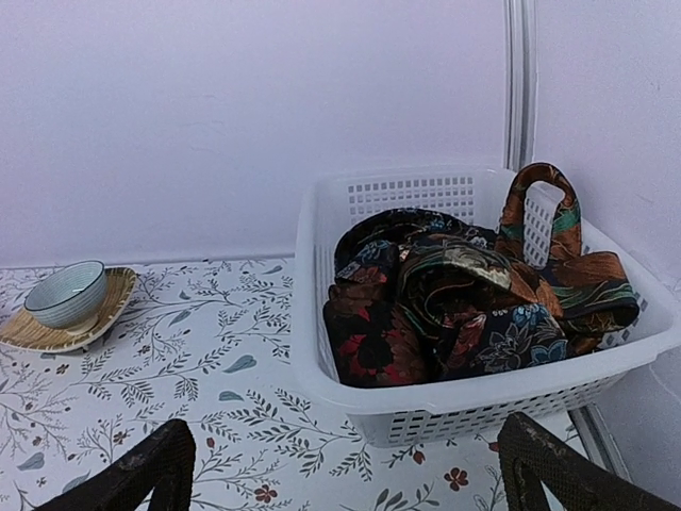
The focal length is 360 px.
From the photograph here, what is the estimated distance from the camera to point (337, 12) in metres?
0.367

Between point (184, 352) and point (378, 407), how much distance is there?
0.838ft

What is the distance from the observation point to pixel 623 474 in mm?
198

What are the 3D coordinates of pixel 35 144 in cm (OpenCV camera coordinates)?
(-52.6, -18.6, 45.0)

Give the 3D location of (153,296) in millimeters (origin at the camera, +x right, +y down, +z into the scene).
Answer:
(-242, 56, 423)

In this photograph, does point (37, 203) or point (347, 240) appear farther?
point (37, 203)

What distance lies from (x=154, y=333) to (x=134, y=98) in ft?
1.057

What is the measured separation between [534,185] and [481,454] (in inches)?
11.18

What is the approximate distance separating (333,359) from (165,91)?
421 mm

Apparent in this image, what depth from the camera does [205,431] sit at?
247 millimetres

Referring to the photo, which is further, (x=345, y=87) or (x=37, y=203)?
(x=37, y=203)

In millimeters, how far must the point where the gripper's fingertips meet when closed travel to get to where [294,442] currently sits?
171

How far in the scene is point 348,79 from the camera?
0.406m

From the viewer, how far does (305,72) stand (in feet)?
1.324

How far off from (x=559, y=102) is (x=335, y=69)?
26.7 cm

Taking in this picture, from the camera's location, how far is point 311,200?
36.5cm

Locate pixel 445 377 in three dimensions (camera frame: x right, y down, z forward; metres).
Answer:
(0.051, 0.062, 0.168)

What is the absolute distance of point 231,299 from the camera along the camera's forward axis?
1.336ft

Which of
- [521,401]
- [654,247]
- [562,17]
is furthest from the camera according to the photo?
[562,17]

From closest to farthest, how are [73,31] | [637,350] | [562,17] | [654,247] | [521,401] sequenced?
[637,350]
[521,401]
[654,247]
[562,17]
[73,31]

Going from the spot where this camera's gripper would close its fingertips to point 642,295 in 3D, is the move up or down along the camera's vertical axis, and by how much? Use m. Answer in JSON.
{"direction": "up", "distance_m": 0.020}

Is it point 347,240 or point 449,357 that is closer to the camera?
point 449,357

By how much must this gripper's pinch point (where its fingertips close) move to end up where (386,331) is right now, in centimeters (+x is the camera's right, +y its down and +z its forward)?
(2.5, -0.7, 11.3)

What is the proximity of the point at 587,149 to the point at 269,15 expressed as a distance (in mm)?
390

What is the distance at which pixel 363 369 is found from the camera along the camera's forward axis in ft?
0.613

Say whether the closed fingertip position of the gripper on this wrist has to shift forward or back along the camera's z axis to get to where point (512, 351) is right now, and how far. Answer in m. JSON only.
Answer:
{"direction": "forward", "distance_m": 0.071}

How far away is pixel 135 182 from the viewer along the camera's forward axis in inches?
18.77
